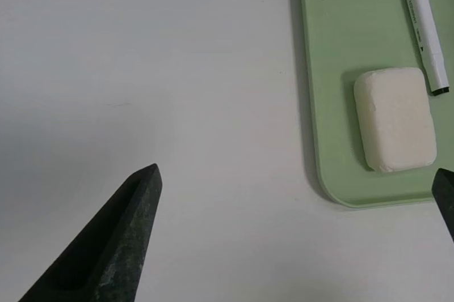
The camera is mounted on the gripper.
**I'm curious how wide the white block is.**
My estimate is 6.3 centimetres.

